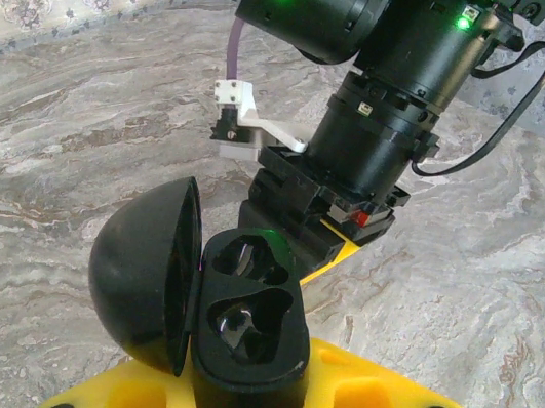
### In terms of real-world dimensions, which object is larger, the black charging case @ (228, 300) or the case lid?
The black charging case

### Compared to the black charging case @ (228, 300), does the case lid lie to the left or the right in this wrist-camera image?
Left

